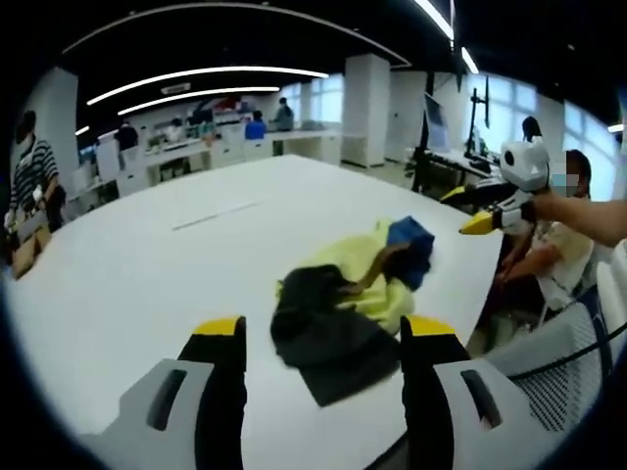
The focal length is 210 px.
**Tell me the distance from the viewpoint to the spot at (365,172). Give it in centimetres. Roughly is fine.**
Depth: 378 centimetres.

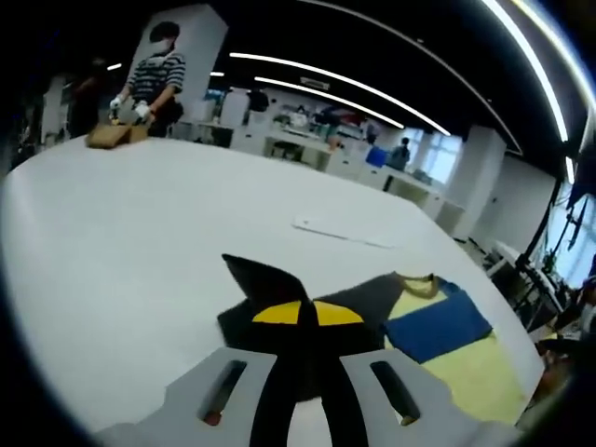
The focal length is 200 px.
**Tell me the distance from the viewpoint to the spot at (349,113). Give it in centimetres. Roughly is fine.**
Depth: 532 centimetres.

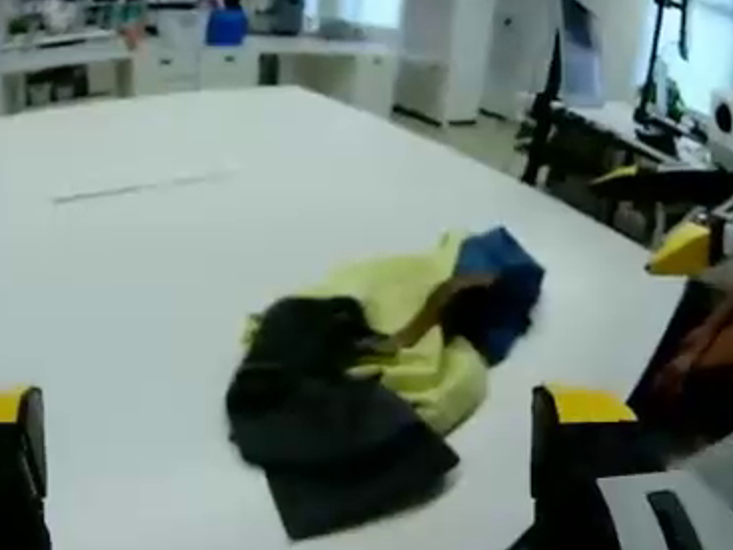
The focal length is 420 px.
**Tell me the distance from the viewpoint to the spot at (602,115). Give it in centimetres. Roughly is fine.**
Depth: 75 centimetres.

